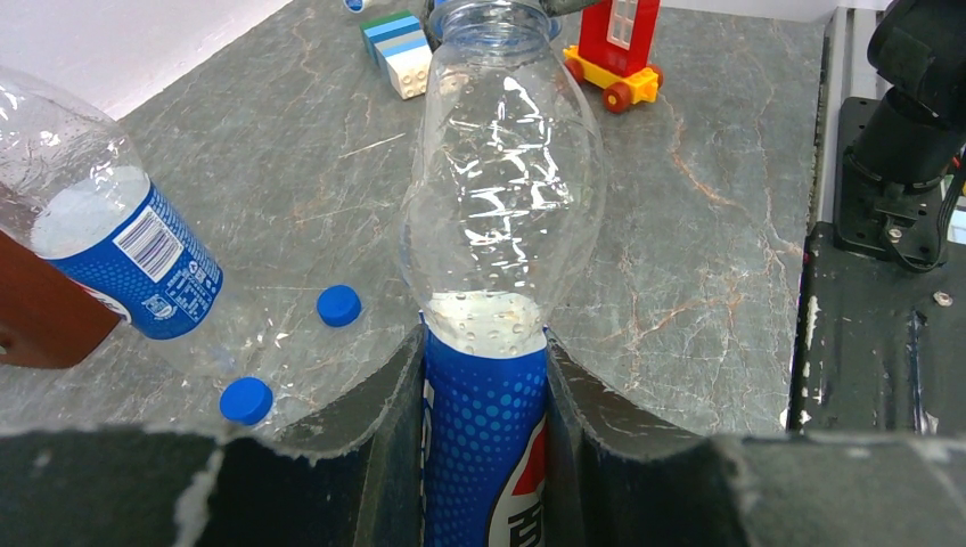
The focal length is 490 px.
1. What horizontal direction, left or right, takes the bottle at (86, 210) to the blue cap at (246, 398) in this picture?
right
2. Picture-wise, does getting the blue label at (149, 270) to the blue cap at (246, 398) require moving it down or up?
down
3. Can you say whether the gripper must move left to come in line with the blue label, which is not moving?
yes
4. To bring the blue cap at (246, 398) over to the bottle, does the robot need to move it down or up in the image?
up
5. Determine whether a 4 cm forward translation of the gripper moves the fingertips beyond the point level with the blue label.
no
